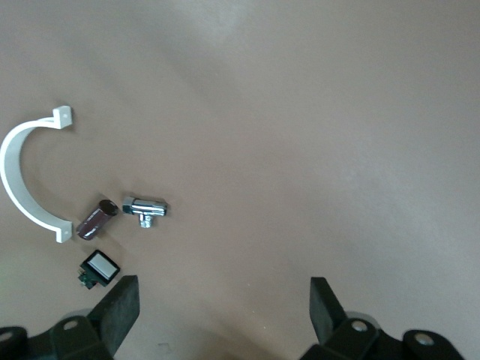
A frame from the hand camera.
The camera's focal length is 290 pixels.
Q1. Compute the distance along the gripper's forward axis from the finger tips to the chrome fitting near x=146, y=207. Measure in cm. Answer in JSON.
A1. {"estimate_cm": 23.7}

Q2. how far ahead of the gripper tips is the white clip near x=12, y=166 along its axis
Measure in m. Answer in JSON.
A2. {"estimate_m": 0.252}

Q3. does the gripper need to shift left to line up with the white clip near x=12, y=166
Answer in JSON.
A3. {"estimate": true}

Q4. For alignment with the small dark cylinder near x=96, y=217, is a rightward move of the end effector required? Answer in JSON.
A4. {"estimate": false}

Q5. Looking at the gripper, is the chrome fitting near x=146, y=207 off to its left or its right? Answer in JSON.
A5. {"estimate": "left"}

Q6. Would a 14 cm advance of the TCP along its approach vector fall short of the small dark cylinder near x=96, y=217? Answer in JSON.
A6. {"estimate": true}

